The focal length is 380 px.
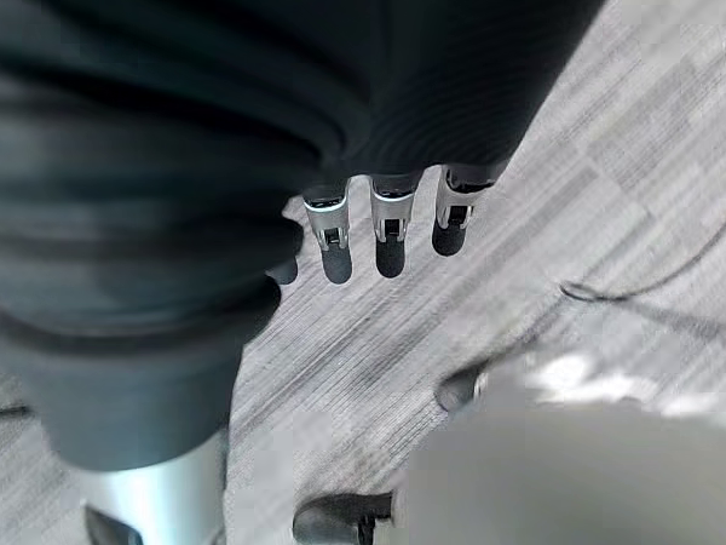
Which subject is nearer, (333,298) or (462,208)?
(462,208)

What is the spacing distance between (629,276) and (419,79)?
66.6 centimetres

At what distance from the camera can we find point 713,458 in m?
0.19

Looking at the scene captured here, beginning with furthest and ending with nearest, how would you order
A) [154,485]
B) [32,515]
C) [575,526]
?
[32,515]
[575,526]
[154,485]

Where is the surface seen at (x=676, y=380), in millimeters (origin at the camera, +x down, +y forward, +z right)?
(168, 594, 484)

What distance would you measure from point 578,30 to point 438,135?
3.2 cm

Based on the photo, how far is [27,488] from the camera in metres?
0.57

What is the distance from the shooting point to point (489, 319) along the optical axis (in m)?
0.59

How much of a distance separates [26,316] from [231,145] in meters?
0.04

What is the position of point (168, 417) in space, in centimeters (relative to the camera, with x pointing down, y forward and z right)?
(2.8, 7.1, -3.7)

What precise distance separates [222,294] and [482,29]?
65 mm

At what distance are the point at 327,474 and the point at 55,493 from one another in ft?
1.43

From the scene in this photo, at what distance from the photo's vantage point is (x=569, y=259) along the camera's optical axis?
0.61 meters

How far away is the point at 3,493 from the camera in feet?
1.87

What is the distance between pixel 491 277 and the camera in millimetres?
599

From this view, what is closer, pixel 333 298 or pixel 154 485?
pixel 154 485

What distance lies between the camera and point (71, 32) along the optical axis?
1.82 inches

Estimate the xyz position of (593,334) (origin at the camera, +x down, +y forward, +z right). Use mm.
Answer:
(97, 596, 354)

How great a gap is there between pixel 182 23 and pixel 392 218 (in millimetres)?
127

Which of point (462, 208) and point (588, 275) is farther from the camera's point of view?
point (588, 275)

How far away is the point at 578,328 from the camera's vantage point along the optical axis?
59.7 centimetres

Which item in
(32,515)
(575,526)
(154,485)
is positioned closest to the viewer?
(154,485)

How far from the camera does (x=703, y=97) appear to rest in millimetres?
643
